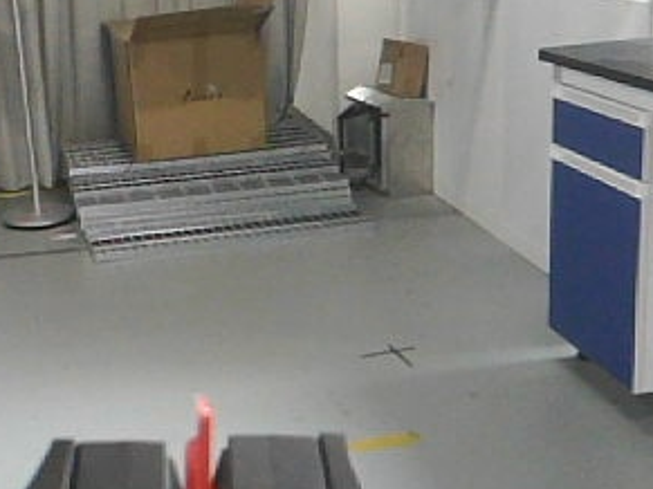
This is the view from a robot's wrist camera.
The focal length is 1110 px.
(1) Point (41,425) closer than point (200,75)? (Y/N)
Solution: Y
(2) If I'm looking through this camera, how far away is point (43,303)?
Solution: 10 ft
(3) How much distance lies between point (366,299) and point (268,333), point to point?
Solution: 1 ft
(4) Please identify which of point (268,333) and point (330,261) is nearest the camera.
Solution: point (268,333)
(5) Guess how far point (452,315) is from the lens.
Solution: 10 ft
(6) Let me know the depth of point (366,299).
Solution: 10 ft
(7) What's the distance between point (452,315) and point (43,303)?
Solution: 4 ft
